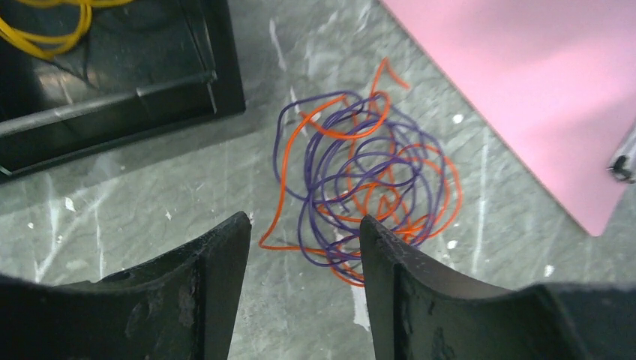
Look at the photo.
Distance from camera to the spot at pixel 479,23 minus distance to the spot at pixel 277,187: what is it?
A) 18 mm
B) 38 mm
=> B) 38 mm
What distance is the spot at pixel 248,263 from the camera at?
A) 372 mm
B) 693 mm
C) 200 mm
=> C) 200 mm
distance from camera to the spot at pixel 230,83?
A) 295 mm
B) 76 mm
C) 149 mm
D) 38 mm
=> C) 149 mm
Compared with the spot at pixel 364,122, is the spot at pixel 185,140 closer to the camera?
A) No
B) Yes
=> B) Yes
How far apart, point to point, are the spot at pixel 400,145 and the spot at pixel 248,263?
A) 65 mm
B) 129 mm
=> B) 129 mm
